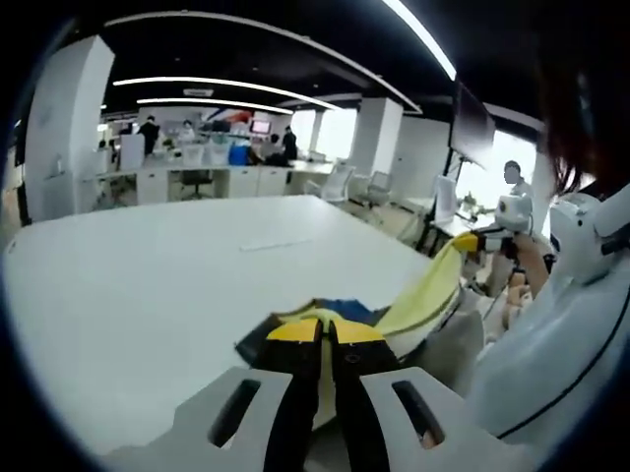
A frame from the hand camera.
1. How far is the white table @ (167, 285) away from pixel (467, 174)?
Roughly 4.91 m
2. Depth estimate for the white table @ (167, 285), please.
Roughly 0.43 m
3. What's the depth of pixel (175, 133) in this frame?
Roughly 4.57 m
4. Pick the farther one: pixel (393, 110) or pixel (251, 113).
Pixel (251, 113)
